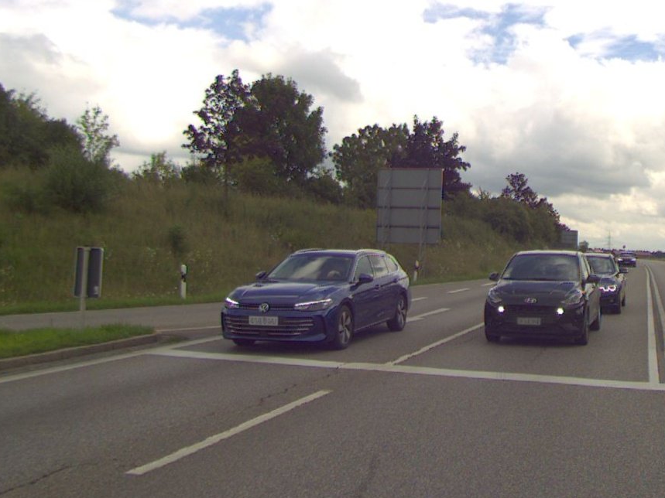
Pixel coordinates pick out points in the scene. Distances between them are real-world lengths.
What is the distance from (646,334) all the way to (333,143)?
52.2 m

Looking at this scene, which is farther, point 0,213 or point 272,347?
point 0,213

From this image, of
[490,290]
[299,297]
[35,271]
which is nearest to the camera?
[299,297]

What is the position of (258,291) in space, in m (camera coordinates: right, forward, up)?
(-1.03, 11.21, -0.59)

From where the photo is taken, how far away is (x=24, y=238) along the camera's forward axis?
25.5 metres

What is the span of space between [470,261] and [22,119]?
26725 millimetres

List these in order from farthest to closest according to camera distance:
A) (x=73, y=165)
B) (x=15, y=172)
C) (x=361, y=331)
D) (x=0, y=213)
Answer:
(x=15, y=172) → (x=73, y=165) → (x=0, y=213) → (x=361, y=331)

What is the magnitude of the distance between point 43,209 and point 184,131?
10.1m

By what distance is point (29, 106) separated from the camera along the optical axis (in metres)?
38.0

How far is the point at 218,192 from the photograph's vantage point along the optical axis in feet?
118

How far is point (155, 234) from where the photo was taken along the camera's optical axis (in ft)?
94.8

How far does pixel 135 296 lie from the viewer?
70.7 ft

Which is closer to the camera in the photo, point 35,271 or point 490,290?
point 490,290

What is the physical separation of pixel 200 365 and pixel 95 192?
68.1ft

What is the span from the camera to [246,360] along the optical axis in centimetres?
1015

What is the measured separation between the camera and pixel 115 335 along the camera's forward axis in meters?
11.9

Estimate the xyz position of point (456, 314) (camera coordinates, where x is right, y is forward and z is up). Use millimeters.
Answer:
(2625, 15907, -1335)

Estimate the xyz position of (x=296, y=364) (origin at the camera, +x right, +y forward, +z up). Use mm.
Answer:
(-420, 9630, -1380)

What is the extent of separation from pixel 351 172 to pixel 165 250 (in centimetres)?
3314

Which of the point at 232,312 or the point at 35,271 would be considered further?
the point at 35,271

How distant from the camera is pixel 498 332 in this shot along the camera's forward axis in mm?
12480

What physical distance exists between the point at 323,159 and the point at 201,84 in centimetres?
1986

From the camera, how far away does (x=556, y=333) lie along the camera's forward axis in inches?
487
